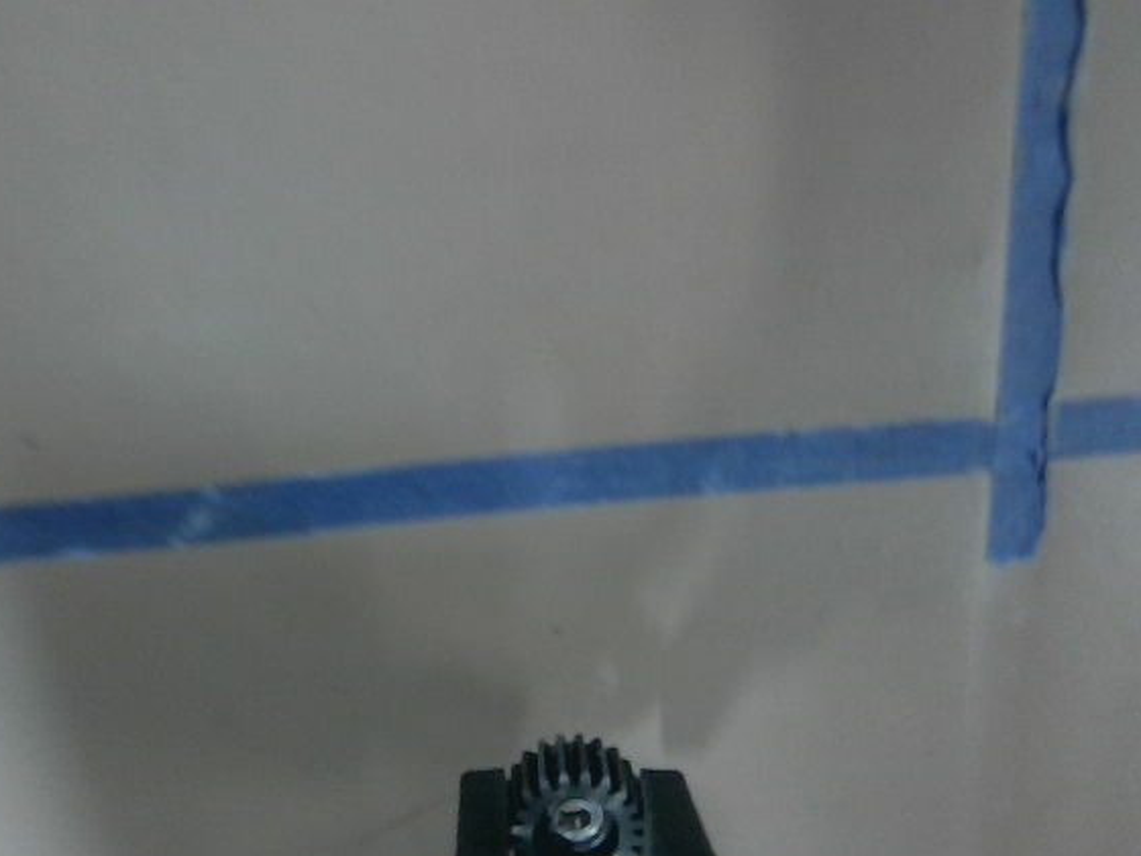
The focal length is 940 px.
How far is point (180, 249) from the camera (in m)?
0.169
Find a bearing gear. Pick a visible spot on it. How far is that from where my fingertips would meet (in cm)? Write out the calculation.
Where the fingertips would meet: at (571, 829), depth: about 16.0 cm
Bearing gear: at (577, 797), depth: about 14.6 cm
Ahead = object depth - fingertip depth = 14.6 - 16.0 = -1.4 cm
Right of the fingertips: about 0.0 cm
Down from the fingertips: about -1.0 cm
Distance = sqrt(ahead^2 + right^2 + down^2) = sqrt((-1.4)^2 + 0.0^2 + (-1.0)^2) = 1.7 cm
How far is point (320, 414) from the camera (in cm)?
17.6
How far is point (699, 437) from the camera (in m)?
0.177
